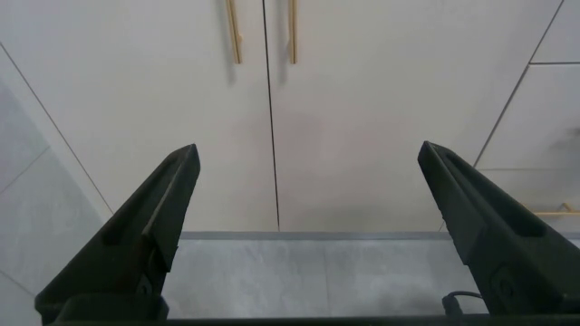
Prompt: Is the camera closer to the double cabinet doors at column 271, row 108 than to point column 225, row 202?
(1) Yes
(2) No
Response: (1) Yes

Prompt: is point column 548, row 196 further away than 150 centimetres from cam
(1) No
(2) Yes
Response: (1) No

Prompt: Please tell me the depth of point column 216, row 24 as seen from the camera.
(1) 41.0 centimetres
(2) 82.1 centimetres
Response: (1) 41.0 centimetres

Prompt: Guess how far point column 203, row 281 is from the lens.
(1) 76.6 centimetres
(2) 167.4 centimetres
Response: (1) 76.6 centimetres

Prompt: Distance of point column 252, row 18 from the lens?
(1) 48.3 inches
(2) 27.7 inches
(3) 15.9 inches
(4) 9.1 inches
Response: (3) 15.9 inches

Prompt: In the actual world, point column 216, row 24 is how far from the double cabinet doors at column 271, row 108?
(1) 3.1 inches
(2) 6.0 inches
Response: (2) 6.0 inches

